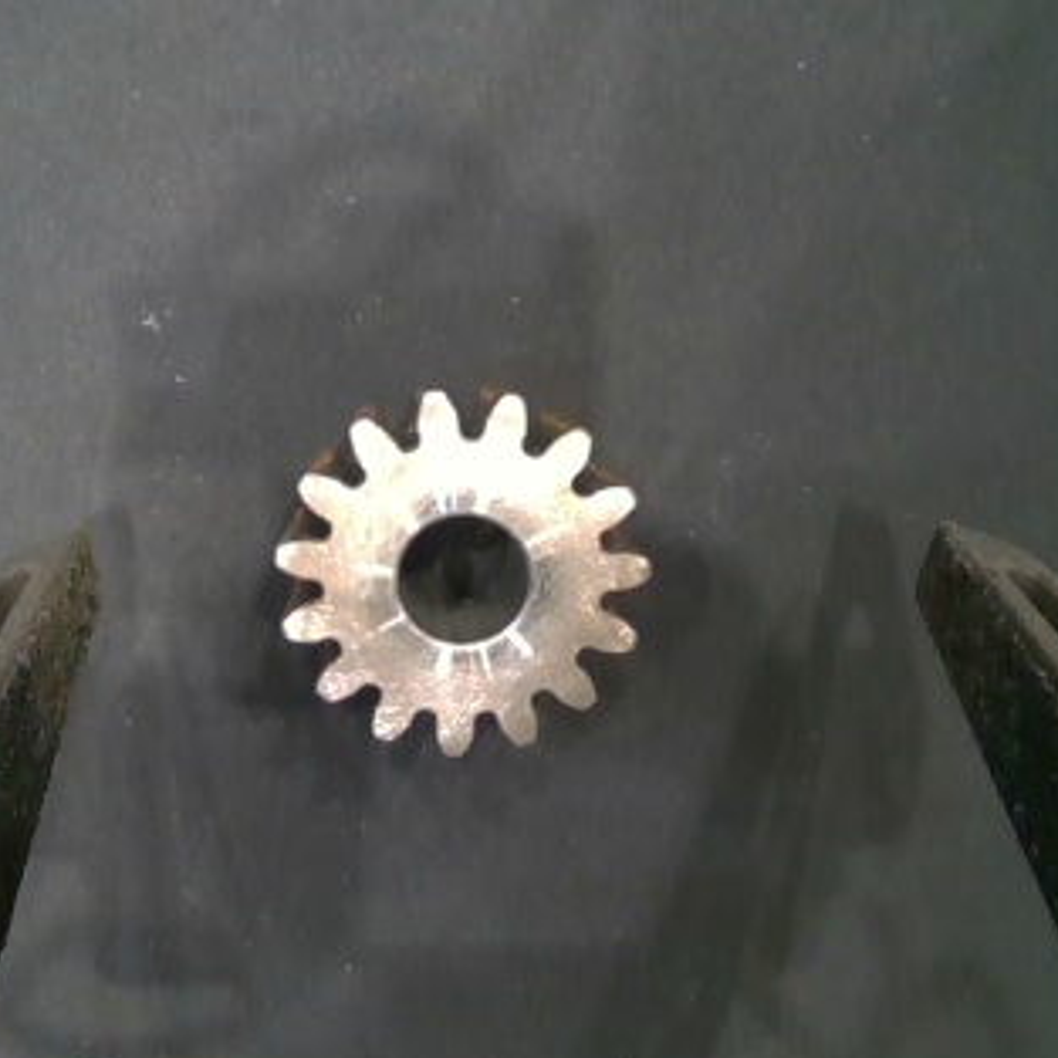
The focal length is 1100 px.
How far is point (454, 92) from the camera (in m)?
0.13
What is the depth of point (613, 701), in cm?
15.3
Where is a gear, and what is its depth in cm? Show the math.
Pixel: (464, 478)
Endpoints: (427, 393), (488, 715)
Apparent size = sqrt((488 - 427)^2 + (715 - 393)^2) = 328 px
Actual size ≈ 3.7 cm
Distance from the camera = focal length * actual size / apparent size = 1100 * 3.7 / 328 = 12.4 cm
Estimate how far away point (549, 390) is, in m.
0.14
